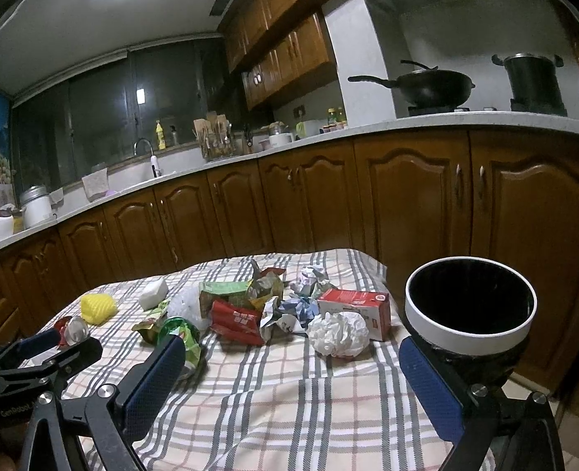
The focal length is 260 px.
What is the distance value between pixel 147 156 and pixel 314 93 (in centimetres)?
137.8

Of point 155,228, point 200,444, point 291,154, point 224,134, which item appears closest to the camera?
point 200,444

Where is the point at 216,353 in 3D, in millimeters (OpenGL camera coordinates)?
(-97, -152, -298)

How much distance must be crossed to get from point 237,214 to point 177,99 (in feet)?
4.313

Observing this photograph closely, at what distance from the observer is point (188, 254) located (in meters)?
1.543

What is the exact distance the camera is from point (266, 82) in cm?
176.0

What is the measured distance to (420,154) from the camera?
662 millimetres

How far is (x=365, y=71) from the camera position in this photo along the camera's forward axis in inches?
40.44

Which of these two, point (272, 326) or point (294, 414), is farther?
point (272, 326)

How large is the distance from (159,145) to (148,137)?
173mm

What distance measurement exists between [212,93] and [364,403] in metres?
2.517

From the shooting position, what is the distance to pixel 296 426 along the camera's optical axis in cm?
17.8

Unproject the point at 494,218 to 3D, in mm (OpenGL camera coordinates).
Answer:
(534, 61, -506)

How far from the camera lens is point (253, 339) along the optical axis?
305mm

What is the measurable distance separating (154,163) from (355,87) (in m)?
1.468

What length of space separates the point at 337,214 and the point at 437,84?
0.704 meters

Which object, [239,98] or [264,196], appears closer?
[264,196]

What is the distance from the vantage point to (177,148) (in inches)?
72.19

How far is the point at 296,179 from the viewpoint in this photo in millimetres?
1303

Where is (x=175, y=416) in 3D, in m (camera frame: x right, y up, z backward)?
(-0.118, -0.181, -0.192)

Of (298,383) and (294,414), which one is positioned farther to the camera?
(298,383)

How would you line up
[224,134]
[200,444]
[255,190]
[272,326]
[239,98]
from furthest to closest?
[239,98]
[224,134]
[255,190]
[272,326]
[200,444]

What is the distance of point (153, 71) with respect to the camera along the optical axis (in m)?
1.754
